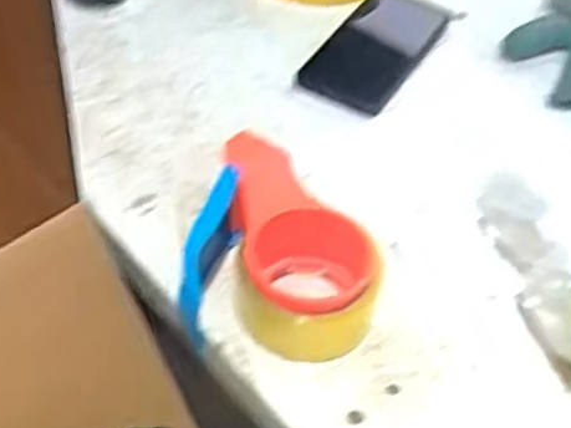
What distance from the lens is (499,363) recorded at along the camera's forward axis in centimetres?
56.5

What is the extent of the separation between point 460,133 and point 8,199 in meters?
0.688

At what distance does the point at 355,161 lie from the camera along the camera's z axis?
694mm

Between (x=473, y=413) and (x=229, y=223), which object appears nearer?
(x=473, y=413)

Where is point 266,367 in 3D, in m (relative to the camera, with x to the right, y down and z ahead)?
(-0.012, 0.097, 0.555)

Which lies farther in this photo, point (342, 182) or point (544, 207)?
point (342, 182)

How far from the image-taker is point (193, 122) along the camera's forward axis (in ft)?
2.298

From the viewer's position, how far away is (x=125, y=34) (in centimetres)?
76.6

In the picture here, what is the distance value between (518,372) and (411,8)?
0.386 metres

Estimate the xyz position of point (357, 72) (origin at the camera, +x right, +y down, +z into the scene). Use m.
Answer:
(0.061, -0.119, 0.746)

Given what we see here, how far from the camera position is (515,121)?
726 mm

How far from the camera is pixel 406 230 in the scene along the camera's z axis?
2.141 ft

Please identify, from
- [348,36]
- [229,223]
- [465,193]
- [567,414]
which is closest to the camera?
[567,414]

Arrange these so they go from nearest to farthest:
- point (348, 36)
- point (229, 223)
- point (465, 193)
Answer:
point (229, 223)
point (465, 193)
point (348, 36)

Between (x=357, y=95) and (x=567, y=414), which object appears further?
(x=357, y=95)

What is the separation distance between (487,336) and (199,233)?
19.8 cm

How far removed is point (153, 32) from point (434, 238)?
30.2 centimetres

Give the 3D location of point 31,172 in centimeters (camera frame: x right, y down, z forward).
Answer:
(-33.0, -5.4, 112.6)

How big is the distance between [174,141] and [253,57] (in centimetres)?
11.4

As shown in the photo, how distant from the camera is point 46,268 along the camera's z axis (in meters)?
0.500

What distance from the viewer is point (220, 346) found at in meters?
0.559

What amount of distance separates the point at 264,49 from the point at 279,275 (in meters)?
0.248

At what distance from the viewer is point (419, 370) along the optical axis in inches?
22.06
